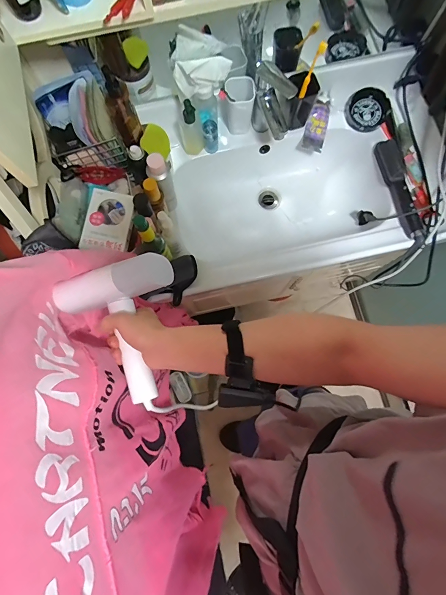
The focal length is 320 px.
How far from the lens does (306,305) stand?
164.0cm

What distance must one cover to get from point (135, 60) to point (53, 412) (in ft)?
2.653

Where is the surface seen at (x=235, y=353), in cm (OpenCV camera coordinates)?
(1.6, 7.1, 40.6)

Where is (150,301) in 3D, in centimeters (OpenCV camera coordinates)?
(-16.2, 0.9, 71.9)

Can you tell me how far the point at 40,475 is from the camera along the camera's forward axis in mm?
322

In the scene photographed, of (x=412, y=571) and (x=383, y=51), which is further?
(x=383, y=51)

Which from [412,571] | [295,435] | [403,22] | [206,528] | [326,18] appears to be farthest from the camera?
[326,18]

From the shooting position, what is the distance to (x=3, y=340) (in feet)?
1.055

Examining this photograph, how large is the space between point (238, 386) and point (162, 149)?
0.550m

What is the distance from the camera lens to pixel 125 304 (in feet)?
1.619

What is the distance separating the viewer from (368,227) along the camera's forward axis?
84.4 centimetres

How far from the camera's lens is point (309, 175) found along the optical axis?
937 mm

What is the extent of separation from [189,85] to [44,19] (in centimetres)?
28.7

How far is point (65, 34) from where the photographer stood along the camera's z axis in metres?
0.509

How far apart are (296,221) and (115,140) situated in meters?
0.573

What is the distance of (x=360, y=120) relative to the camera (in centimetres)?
86.3

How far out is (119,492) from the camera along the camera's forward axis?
483 millimetres

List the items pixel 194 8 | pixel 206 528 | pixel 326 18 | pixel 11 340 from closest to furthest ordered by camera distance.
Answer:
pixel 11 340, pixel 194 8, pixel 206 528, pixel 326 18

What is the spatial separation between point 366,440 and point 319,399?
0.214 meters

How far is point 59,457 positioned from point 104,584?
15.7 centimetres

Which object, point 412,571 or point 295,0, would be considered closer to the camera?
point 412,571

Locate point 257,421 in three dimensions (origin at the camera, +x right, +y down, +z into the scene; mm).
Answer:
(61, 219, 564)

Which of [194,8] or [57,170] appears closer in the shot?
[194,8]
